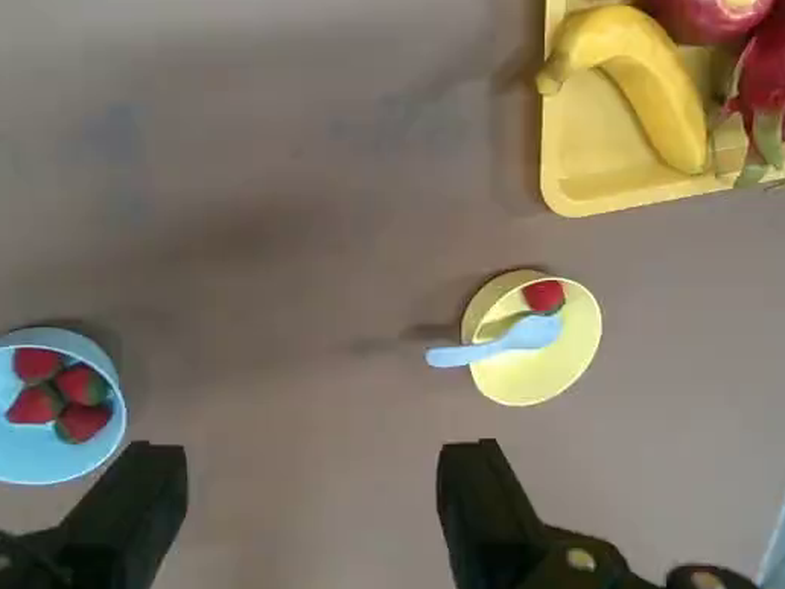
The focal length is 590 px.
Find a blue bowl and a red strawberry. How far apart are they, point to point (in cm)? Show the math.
Blue bowl: at (6, 452), depth: about 42.8 cm
Red strawberry: at (78, 422), depth: about 42.9 cm
Difference across the image: about 5.7 cm
Depth difference = 42.9 - 42.8 = 0.1 cm
Total distance = sqrt(difference across the image^2 + depth difference^2) = sqrt(5.7^2 + 0.1^2) = 5.7 cm
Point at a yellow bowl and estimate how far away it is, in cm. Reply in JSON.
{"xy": [518, 376], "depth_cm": 51.4}
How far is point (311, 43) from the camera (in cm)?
39.4
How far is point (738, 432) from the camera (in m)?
0.662
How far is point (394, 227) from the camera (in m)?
0.462
